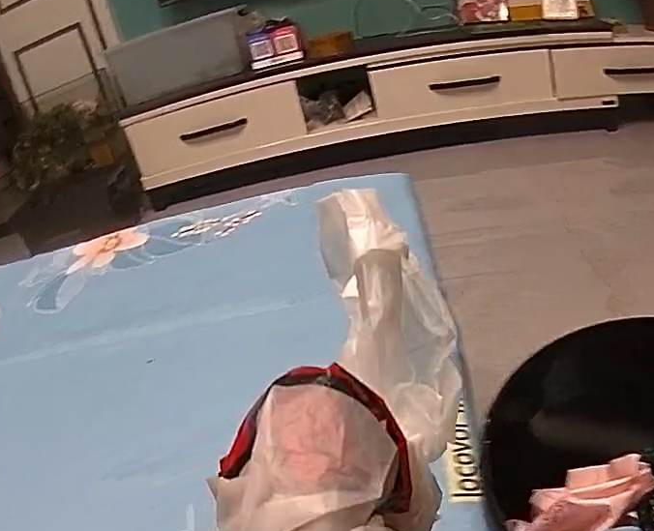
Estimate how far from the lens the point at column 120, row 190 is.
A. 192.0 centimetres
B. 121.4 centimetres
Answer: A. 192.0 centimetres
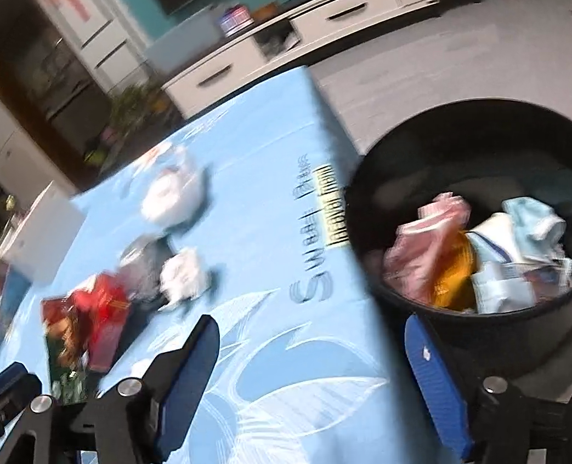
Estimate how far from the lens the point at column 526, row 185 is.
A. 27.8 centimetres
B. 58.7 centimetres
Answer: A. 27.8 centimetres
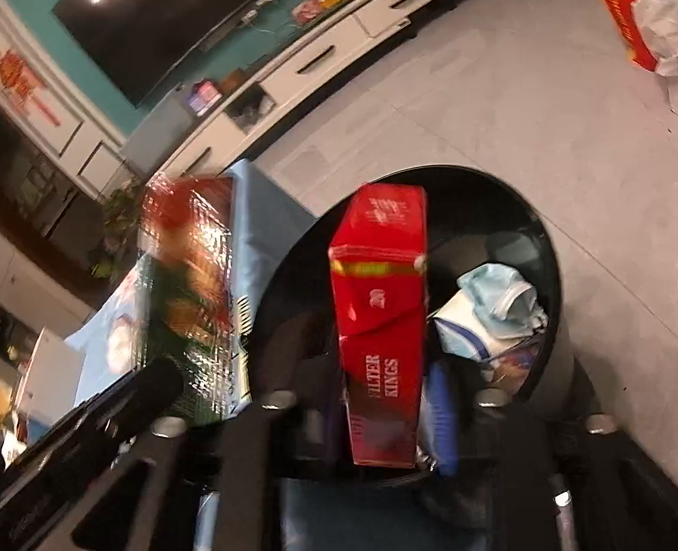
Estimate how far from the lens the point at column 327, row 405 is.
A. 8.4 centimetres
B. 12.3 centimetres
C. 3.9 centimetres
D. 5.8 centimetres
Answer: A. 8.4 centimetres
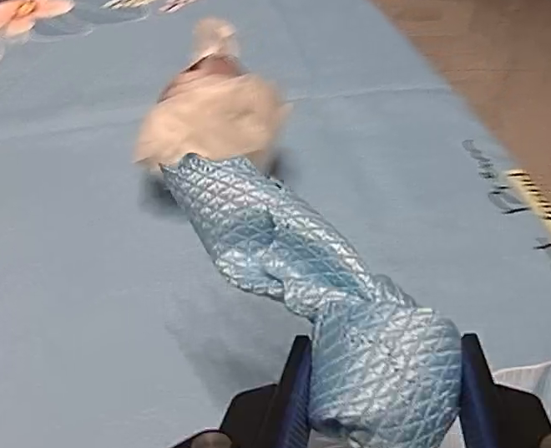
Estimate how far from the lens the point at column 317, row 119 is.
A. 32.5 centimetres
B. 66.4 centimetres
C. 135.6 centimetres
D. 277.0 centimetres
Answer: A. 32.5 centimetres
